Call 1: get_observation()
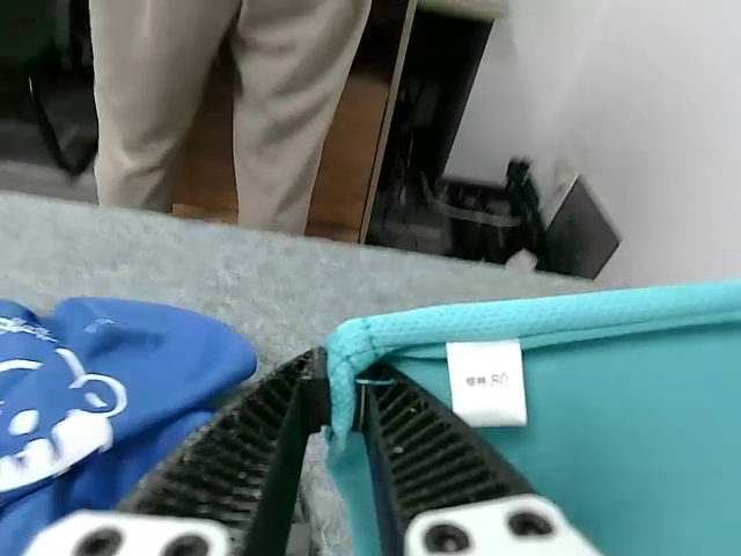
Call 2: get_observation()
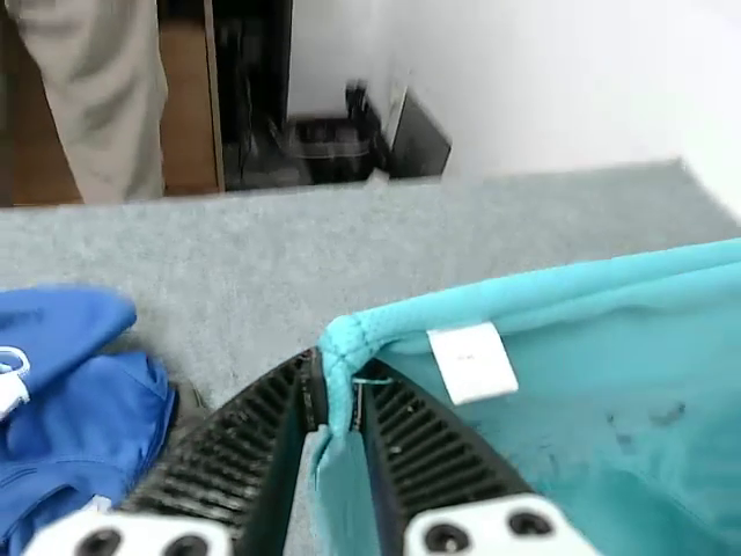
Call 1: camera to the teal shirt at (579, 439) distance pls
The teal shirt at (579, 439) sits about 0.143 m away.
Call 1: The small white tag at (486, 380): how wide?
About 0.018 m.
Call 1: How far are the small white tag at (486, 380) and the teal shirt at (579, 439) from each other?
I get 0.037 m.
